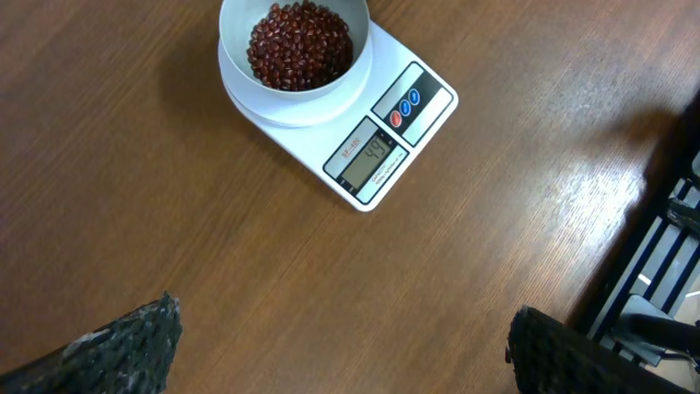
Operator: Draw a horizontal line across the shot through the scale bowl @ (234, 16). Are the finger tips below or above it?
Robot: Below
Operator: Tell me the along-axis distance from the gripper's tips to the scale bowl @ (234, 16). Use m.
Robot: Around 0.258 meters
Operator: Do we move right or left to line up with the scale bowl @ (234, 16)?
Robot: Left
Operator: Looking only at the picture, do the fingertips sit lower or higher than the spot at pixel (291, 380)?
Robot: Higher
